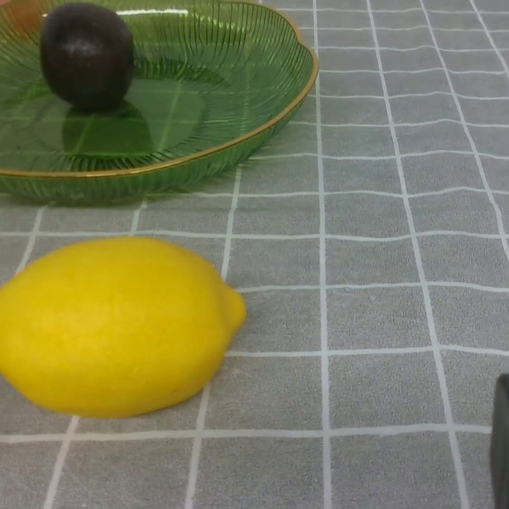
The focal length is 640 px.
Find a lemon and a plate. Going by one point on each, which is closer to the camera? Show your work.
Lemon: at (109, 326), depth ≈ 21.1 cm
Plate: at (226, 66), depth ≈ 44.8 cm
Comparison: 21.1 < 44.8
Closer to the camera: lemon
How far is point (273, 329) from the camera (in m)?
0.280
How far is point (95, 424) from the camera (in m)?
0.241
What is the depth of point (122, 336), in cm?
21.2
